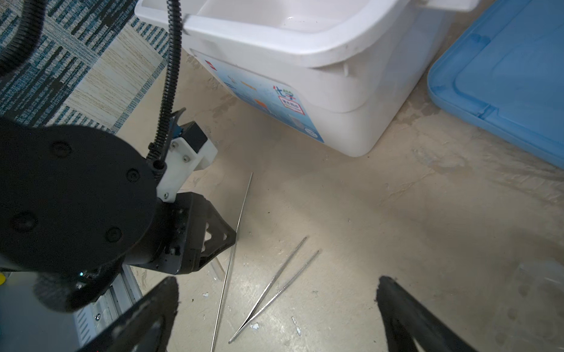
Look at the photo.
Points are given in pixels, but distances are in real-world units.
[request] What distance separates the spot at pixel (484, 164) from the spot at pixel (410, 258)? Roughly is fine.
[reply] Approximately 11 centimeters
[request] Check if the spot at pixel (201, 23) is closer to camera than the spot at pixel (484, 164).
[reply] Yes
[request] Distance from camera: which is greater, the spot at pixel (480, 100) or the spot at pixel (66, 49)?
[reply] The spot at pixel (66, 49)
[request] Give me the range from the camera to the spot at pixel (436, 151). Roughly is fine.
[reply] Approximately 22 centimeters
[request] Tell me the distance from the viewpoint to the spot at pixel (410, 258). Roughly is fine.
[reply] Approximately 20 centimeters
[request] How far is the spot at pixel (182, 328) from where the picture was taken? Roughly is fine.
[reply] Approximately 27 centimeters
